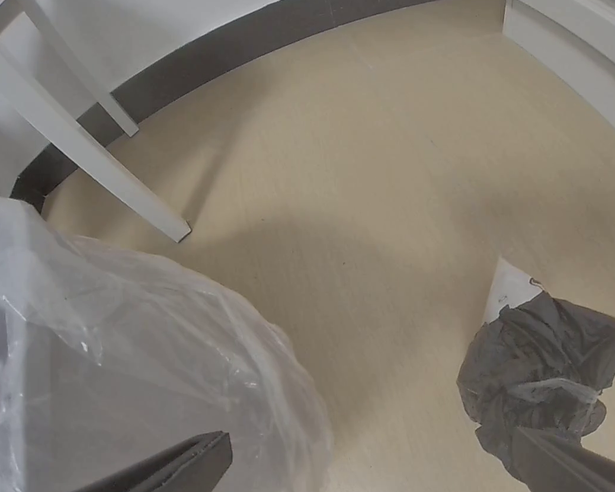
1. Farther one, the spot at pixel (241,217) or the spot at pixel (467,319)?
Measured from the camera, the farther of the spot at pixel (241,217) and the spot at pixel (467,319) is the spot at pixel (241,217).
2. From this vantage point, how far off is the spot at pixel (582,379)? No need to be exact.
Measured from the camera, the spot at pixel (582,379) is 9 centimeters away.
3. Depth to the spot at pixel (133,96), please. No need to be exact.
The camera is separated from the spot at pixel (133,96) by 59 centimeters.
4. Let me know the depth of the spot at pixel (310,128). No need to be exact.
In camera coordinates, the spot at pixel (310,128) has a depth of 44 centimeters.
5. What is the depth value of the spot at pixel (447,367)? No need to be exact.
Relative to the camera, the spot at pixel (447,367) sits at a depth of 24 centimeters.
